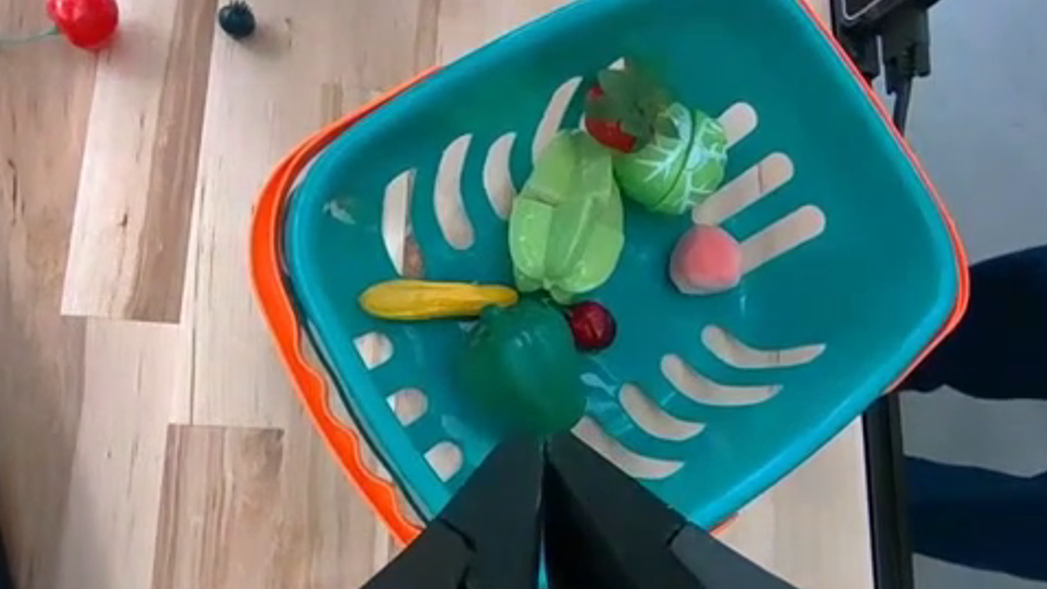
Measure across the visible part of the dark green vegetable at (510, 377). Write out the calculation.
Real size ≈ 4.3 cm
Edge pixels: (475, 394), (575, 346)
Apparent size = √((575 − 475)² + (394 − 346)²) = 111 px
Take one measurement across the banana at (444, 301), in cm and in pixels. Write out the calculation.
Real size ≈ 6.5 cm
Edge pixels: (360, 301), (515, 301)
Apparent size = 515 − 360 = 155 px
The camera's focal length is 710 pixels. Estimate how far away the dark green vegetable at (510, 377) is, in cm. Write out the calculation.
Distance from the camera = focal length × real size ÷ apparent size = 710 × 4.3 ÷ 111 = 27.5 cm
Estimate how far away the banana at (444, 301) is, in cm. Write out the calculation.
Distance from the camera = focal length × real size ÷ apparent size = 710 × 6.5 ÷ 155 = 29.8 cm
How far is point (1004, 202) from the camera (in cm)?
149.8
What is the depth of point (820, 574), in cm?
33.1
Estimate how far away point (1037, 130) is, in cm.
155.9
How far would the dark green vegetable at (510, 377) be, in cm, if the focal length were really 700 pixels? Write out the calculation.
Distance from the camera = focal length × real size ÷ apparent size = 700 × 4.3 ÷ 111 = 27.1 cm
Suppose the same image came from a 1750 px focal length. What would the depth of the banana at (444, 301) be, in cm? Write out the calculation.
Distance from the camera = focal length × real size ÷ apparent size = 1750 × 6.5 ÷ 155 = 73.4 cm
